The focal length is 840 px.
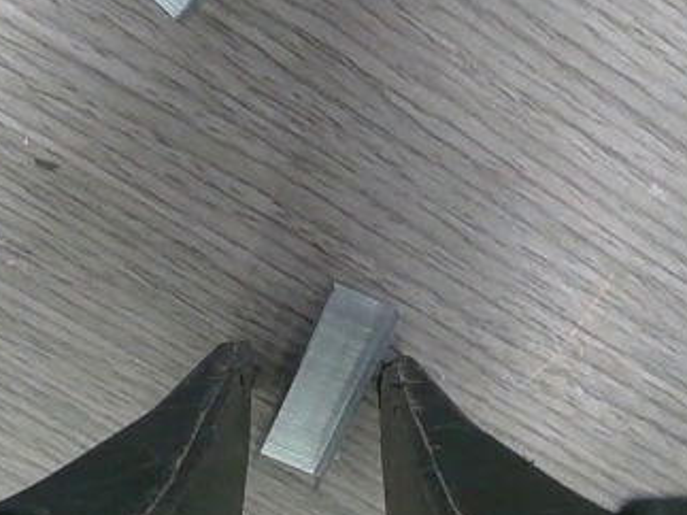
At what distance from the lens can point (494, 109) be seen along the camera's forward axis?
14.3cm

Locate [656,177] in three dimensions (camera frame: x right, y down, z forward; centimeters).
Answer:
(5.4, -1.4, 14.6)

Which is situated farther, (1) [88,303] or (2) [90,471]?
(1) [88,303]

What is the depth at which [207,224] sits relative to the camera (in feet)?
0.48

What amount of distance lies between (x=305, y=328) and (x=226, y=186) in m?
0.03

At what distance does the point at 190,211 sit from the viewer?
0.14m

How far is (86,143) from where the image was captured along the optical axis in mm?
142

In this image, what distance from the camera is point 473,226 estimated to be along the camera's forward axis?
0.482 feet

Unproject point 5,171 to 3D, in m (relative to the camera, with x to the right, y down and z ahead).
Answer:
(-0.058, -0.015, 0.143)

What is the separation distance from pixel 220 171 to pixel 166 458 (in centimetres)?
6.2

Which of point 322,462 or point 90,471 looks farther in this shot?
point 322,462

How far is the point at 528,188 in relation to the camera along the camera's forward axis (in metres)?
0.15

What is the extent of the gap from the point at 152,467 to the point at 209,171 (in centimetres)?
6.5

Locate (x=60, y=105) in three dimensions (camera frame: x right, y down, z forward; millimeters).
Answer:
(-48, -26, 141)

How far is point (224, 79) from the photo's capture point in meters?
0.14

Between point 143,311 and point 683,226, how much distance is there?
0.319 feet

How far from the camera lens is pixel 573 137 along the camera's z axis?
144 millimetres

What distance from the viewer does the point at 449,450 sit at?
0.320 feet

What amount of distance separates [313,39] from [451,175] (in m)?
0.03

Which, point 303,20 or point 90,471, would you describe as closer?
point 90,471

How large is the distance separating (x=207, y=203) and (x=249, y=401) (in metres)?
0.04
